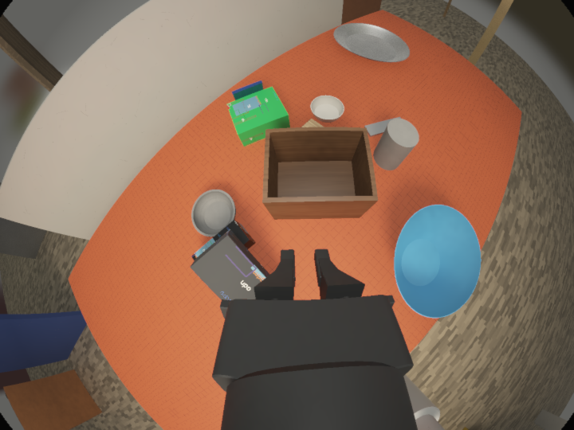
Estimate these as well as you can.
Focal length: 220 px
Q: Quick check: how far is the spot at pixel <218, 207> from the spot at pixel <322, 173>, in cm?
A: 18.7
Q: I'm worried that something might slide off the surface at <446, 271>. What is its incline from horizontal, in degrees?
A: 53
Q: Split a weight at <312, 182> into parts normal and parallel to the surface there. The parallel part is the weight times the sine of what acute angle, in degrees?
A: 0
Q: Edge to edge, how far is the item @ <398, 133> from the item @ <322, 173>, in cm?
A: 3.9
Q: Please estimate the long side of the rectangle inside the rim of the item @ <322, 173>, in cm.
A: 12.8
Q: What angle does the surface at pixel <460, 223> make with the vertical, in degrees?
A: 25
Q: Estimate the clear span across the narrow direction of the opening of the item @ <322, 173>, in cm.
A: 9.4
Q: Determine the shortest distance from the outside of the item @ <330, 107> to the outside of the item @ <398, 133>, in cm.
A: 8.6
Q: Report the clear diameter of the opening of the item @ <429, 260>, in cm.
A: 16.1
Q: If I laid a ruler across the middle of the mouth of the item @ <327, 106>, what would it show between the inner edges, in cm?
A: 6.2
